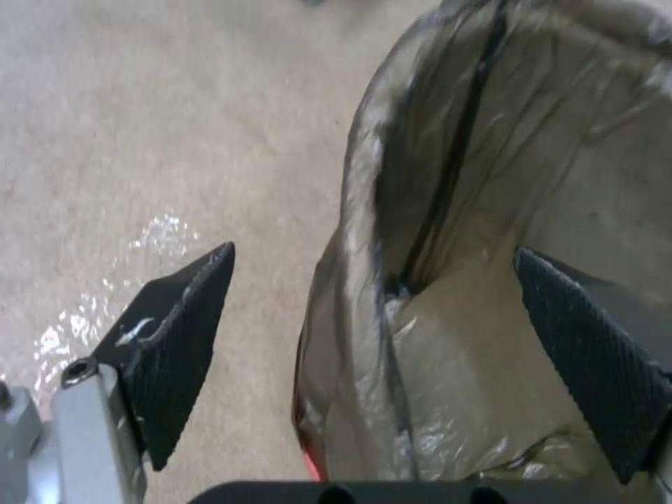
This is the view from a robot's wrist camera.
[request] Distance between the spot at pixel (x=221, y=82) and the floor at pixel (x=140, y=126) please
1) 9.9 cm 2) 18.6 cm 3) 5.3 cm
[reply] 1)
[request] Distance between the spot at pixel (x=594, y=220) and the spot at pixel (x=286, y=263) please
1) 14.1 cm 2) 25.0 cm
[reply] 2)
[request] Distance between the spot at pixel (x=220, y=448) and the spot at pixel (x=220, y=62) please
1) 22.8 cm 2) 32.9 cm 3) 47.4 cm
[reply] 2)
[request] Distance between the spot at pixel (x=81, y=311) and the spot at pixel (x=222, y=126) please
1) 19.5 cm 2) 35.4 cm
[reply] 1)
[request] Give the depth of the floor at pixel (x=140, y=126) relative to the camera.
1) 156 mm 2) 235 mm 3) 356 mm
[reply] 3)
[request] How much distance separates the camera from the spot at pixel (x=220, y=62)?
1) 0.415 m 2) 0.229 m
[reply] 1)
